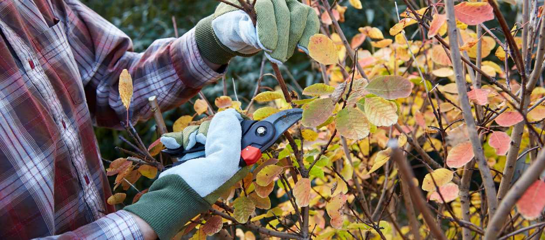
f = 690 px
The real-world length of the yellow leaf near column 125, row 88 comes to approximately 5.4 cm.
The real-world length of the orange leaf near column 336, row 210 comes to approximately 5.0 cm.
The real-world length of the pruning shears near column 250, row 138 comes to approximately 19.9 cm.
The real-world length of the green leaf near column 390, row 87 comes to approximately 5.8 cm.
